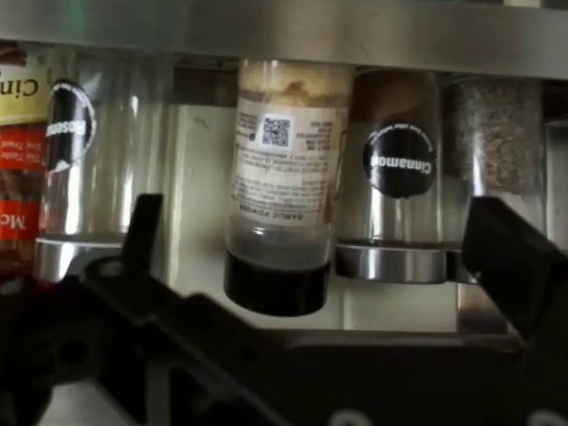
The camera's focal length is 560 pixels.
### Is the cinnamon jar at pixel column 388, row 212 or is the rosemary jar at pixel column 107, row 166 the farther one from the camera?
The cinnamon jar.

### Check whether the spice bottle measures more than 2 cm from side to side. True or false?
True.

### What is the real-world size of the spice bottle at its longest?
8 cm.

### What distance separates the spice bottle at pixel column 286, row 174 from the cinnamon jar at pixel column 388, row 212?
7 cm.

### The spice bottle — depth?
18 cm.

